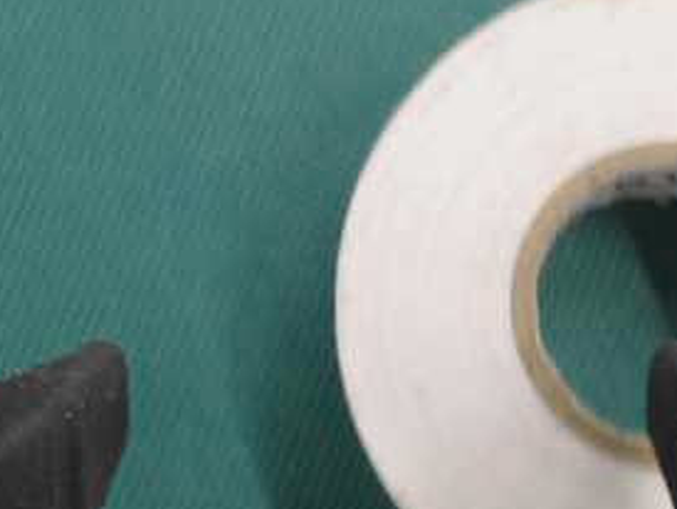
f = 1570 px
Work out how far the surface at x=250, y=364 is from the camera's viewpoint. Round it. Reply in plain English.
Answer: 19 cm.
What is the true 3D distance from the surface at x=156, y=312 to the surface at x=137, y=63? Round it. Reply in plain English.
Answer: approx 3 cm
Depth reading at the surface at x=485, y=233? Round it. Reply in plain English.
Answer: It's 18 cm away.
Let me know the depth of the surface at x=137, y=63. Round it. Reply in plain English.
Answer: Approximately 20 cm.
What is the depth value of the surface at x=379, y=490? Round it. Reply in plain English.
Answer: About 19 cm from the camera.
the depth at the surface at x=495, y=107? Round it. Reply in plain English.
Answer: 18 cm or so.
